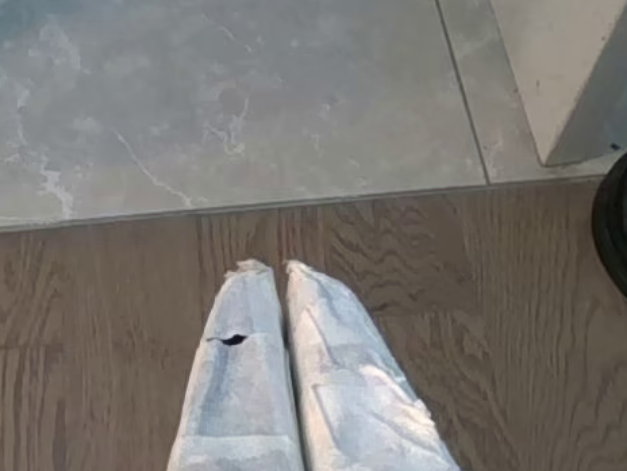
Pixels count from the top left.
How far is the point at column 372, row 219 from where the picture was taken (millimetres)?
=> 886 millimetres or so.
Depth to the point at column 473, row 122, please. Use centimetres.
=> Approximately 96 centimetres.
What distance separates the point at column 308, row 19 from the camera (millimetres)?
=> 1028 millimetres from the camera.
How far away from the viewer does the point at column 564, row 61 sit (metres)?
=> Close to 0.87 metres.
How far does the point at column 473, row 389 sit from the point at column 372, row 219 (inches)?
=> Roughly 8 inches in a straight line.
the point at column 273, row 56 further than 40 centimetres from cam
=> Yep.
